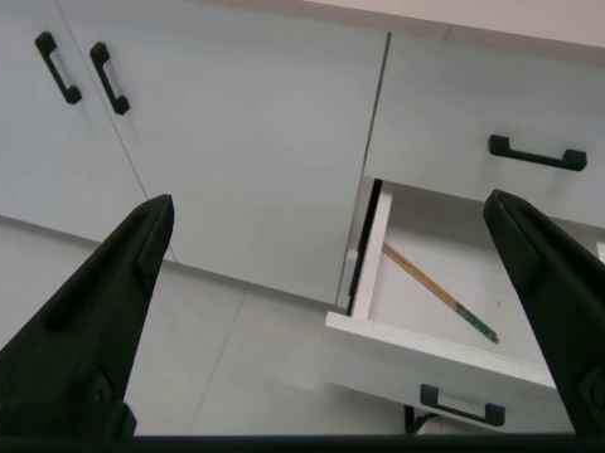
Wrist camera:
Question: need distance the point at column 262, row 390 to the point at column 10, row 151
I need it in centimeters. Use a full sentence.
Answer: The 3D distance between the point at column 262, row 390 and the point at column 10, row 151 comes to 69.5 cm.

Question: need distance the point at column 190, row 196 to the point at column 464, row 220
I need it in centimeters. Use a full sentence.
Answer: The 3D distance between the point at column 190, row 196 and the point at column 464, row 220 comes to 48.2 cm.

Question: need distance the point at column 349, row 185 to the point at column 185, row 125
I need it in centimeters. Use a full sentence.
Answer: The 3D distance between the point at column 349, row 185 and the point at column 185, row 125 comes to 24.3 cm.

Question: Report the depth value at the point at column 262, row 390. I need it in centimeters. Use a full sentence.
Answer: Along the camera's viewing axis, the point at column 262, row 390 is 89.9 cm out.

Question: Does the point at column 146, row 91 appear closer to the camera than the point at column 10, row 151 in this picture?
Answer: yes

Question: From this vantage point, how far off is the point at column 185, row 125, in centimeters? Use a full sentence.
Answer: The distance between the lens and the point at column 185, row 125 is 57.2 cm.

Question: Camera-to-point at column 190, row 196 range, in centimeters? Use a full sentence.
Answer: The range from the camera to the point at column 190, row 196 is 71.3 cm.

